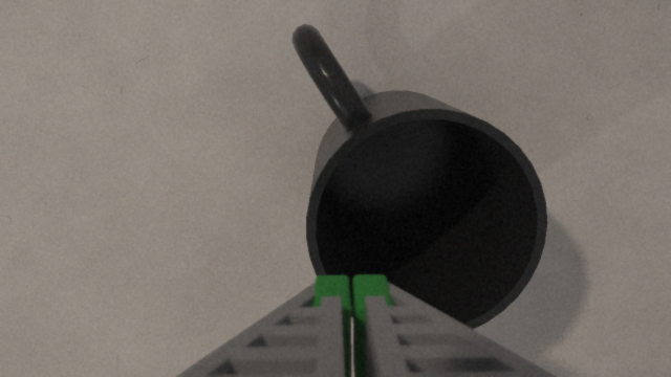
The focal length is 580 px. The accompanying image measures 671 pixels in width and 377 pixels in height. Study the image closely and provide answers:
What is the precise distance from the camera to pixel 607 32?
0.248m

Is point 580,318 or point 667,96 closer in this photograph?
point 667,96

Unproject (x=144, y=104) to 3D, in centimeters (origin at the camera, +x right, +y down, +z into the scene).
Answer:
(-8.4, -3.7, 25.4)

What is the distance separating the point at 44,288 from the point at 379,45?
19.1cm

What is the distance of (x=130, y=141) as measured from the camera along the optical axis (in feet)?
0.845

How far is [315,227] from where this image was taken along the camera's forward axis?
176mm

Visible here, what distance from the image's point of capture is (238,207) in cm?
26.4

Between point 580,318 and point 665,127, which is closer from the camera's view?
point 665,127

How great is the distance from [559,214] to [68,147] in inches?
8.78

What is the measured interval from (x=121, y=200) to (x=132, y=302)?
0.050m

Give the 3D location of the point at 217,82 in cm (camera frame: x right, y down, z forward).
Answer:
(-5.1, -4.6, 25.2)

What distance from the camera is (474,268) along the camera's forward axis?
213mm

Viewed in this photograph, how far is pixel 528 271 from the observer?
0.590ft

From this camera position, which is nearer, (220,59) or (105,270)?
(220,59)

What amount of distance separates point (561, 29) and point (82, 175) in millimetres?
219

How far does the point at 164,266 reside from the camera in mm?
271

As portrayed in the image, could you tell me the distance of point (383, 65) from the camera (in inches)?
9.86
